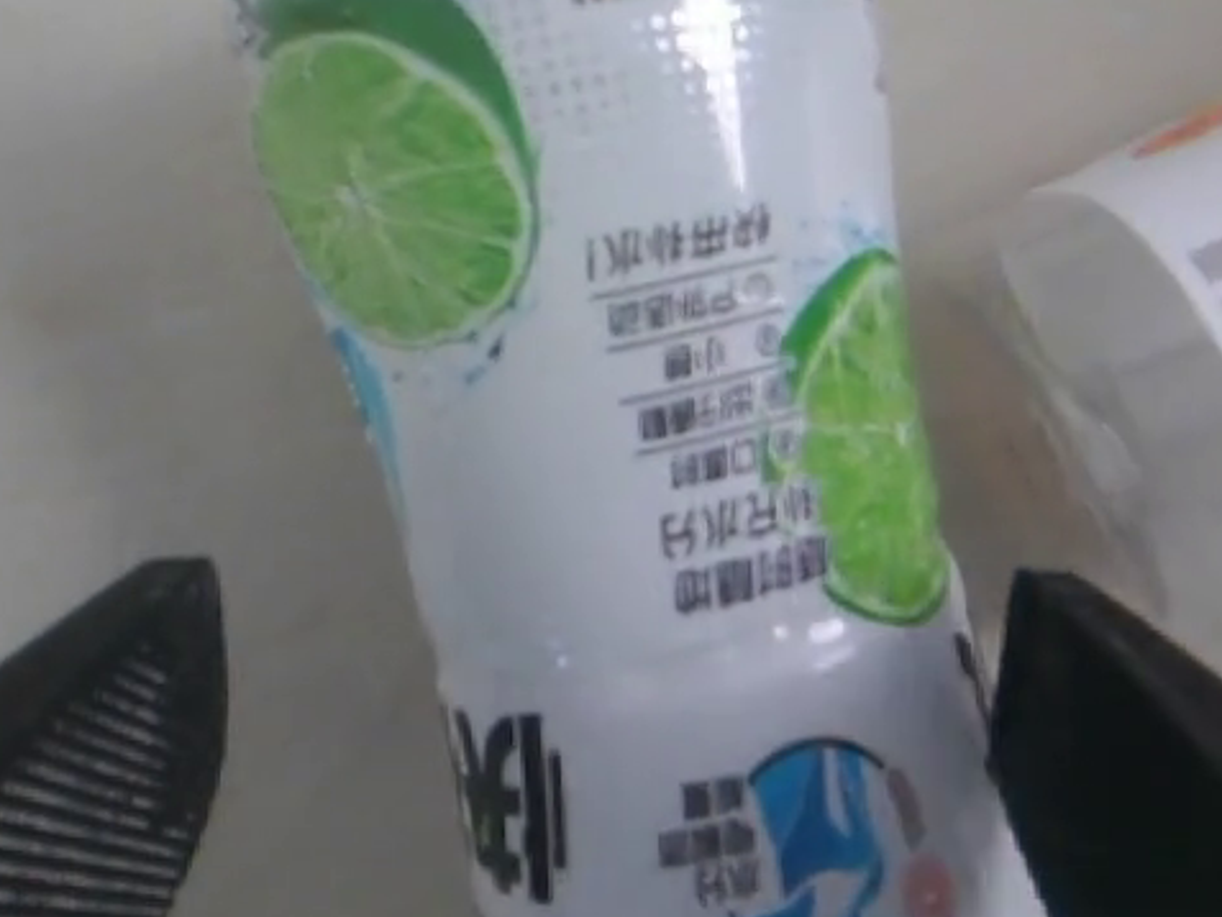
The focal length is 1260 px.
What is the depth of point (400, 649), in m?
0.180
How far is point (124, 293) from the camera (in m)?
0.180
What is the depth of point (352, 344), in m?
0.124
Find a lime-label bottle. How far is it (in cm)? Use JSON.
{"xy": [621, 405], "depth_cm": 11.1}
